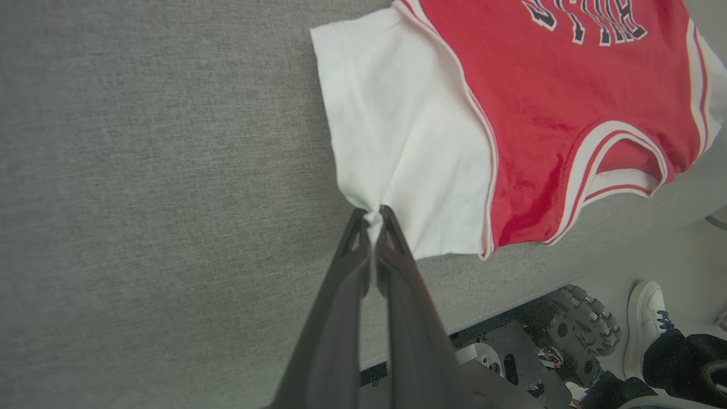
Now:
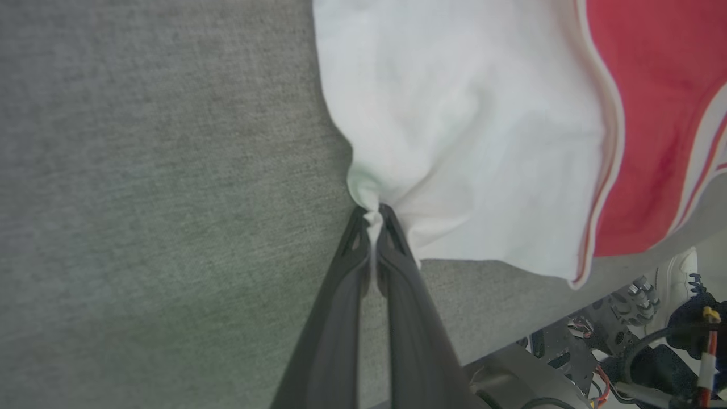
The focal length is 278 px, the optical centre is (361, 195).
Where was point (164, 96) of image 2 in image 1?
[224, 120]
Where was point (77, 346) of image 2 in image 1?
[135, 279]
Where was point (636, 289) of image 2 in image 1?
[596, 317]
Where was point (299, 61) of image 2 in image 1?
[301, 105]
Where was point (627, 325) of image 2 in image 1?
[595, 355]
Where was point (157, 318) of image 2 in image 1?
[195, 262]
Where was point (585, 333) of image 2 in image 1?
[555, 363]
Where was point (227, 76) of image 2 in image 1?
[260, 111]
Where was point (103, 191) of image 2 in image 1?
[178, 171]
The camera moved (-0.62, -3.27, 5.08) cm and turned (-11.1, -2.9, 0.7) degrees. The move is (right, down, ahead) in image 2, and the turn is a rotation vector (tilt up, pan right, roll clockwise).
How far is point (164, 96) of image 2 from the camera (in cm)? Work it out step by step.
Match in image 1: (224, 120)
Lens distortion: small
Corrected for the turn = (224, 120) rotated by (11.1, 2.9, -0.7) degrees = (230, 63)
Parallax in x = 230 - 164 = 66 px
Pixels from centre = 230 - 361 = -131 px
Depth = (focal length * move right - pixels from centre * move ahead) / parallax = (278 * (-0.62) - (-131) * 5.08) / 66 = (-172.36 - (-665.48)) / 66 = 493.12 / 66 = 7.5 cm
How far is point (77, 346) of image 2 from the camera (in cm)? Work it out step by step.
Match in image 1: (135, 279)
Lens distortion: too large to triangulate
Estimated depth ≈ 8.1 cm
